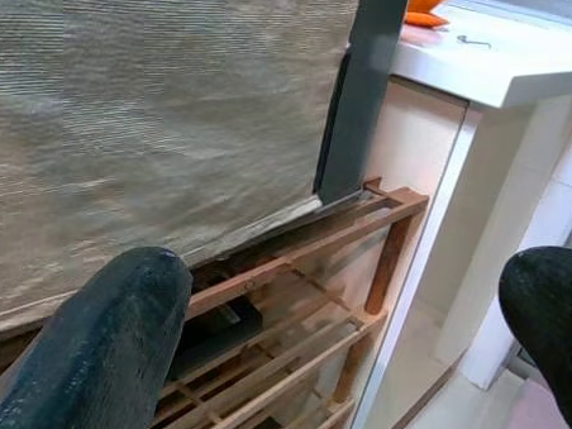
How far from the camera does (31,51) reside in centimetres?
22.2

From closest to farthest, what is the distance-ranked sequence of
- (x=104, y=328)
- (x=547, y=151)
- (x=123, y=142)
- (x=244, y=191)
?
(x=104, y=328) < (x=123, y=142) < (x=244, y=191) < (x=547, y=151)

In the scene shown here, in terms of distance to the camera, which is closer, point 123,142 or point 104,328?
point 104,328

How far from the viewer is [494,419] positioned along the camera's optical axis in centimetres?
104.5

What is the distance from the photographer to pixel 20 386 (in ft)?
0.197

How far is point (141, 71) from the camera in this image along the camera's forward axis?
0.263 m

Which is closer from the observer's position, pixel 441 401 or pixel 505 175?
pixel 505 175

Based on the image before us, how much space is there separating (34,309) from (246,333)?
0.349 metres

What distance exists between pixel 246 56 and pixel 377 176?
36.8 cm

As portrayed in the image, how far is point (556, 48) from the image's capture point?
0.827 metres

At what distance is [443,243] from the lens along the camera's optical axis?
0.657 metres

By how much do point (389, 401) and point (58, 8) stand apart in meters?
0.772

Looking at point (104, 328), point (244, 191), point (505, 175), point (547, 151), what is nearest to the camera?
point (104, 328)

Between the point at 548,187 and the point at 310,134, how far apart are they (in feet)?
2.404

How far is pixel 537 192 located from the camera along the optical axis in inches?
36.27

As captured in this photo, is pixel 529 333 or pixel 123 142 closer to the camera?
pixel 529 333

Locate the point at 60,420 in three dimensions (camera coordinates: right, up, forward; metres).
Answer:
(-0.025, -0.023, 0.057)

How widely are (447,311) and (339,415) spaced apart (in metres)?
0.250

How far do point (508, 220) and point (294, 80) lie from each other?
2.090ft

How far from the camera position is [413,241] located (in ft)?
2.082

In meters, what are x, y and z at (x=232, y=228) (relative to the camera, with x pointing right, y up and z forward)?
(-0.039, -0.010, 0.367)

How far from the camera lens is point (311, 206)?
0.444m

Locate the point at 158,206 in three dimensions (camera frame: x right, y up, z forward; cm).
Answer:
(-7.6, 0.4, 30.6)
